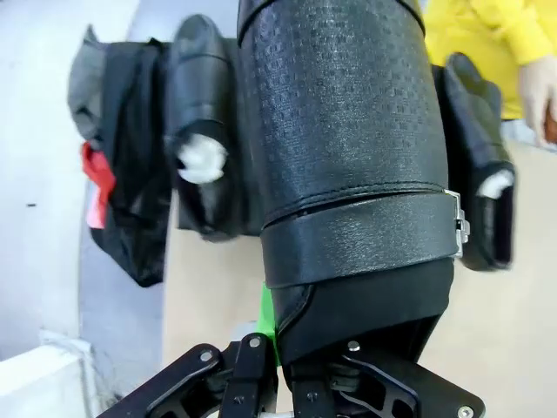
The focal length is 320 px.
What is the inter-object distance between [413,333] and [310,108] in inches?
3.24

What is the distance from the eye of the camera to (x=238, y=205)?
332 millimetres

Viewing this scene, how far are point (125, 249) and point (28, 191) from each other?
3.984ft

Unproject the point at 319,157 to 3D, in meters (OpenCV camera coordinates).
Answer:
(0.011, -0.016, 0.086)

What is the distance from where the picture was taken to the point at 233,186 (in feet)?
1.116

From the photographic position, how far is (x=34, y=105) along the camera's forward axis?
1.477 metres

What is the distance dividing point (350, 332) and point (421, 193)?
1.74 inches

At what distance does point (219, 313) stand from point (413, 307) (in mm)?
415

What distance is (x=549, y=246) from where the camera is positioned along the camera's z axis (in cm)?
44.3

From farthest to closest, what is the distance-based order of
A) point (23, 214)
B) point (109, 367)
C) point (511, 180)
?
point (23, 214)
point (109, 367)
point (511, 180)

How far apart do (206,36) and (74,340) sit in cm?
169.1

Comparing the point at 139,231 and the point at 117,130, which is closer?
the point at 117,130

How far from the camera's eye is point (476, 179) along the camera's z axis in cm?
29.2

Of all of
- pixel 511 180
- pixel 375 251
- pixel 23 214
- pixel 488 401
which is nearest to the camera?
pixel 375 251

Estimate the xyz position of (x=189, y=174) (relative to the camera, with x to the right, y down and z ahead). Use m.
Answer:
(-0.104, -0.044, 0.345)

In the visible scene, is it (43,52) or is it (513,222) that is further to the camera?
(43,52)

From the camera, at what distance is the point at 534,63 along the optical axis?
1.051 ft

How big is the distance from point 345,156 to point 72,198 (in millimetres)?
1741

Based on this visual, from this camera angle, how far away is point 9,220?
1.425 m

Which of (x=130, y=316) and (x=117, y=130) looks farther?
(x=130, y=316)

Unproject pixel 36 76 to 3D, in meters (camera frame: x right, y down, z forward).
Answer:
(-1.630, -0.913, 1.494)

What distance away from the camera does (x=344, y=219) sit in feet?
0.274

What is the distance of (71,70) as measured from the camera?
0.644 metres
